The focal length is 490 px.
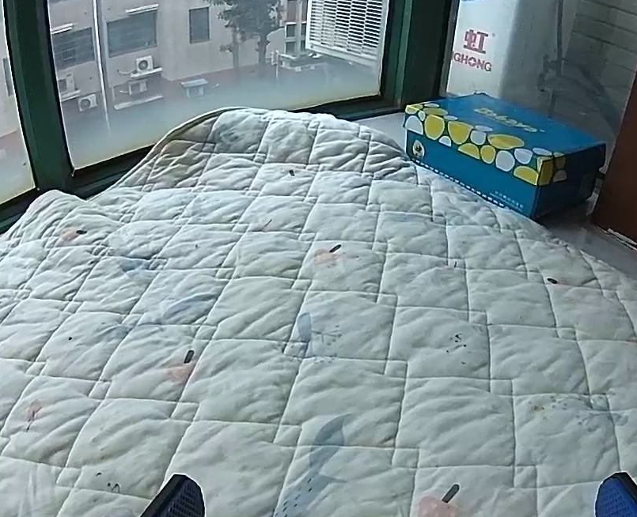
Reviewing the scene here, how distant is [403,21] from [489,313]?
61.5cm

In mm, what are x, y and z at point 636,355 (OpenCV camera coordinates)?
(267, 74, 342)

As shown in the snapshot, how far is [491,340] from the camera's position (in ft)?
1.21

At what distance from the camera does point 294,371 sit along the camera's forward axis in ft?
1.14

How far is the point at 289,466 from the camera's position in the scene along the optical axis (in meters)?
0.28

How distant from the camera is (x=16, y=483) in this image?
26.5 centimetres

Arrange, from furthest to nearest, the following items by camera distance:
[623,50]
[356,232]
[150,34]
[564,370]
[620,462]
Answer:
[623,50], [150,34], [356,232], [564,370], [620,462]

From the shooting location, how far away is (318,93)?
83.0 centimetres

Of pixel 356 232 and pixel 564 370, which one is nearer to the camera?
pixel 564 370

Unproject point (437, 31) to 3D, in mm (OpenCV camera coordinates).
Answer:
(200, -427, 811)

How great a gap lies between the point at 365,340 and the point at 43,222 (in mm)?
414

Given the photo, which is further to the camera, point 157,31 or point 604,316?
point 157,31

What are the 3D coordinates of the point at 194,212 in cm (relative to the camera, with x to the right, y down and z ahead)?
(-14.3, -5.6, 54.8)

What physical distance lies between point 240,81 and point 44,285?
0.44 meters

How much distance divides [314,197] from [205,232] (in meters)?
0.14

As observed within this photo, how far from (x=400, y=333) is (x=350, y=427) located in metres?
0.10

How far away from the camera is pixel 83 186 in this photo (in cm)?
62.7

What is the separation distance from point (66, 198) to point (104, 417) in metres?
0.34

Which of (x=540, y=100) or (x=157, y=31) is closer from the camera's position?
(x=157, y=31)

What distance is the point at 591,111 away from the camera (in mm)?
1093

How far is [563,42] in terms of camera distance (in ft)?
3.22

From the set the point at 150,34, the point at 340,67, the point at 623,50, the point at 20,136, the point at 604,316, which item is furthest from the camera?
the point at 623,50

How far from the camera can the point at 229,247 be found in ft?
1.60
